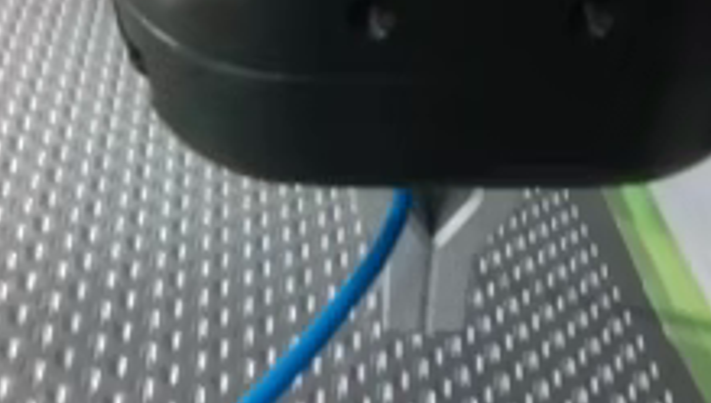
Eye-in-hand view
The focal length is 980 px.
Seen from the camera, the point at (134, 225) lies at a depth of 454 mm.
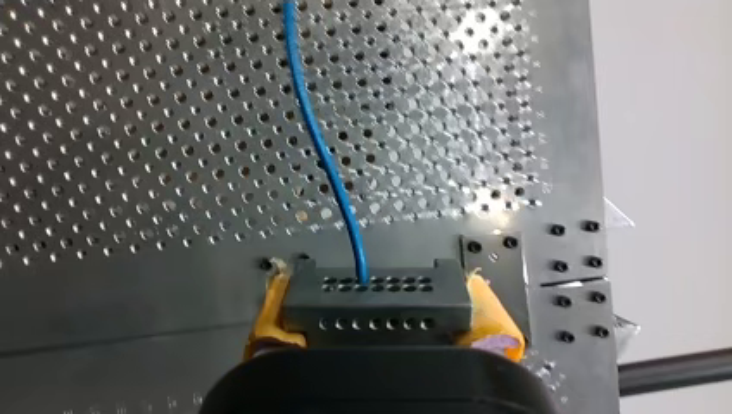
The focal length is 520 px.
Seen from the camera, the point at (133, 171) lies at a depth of 401 mm.
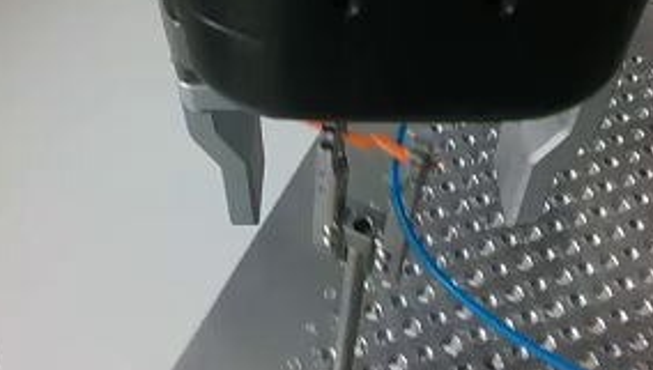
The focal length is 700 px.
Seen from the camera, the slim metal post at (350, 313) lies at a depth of 261 mm.
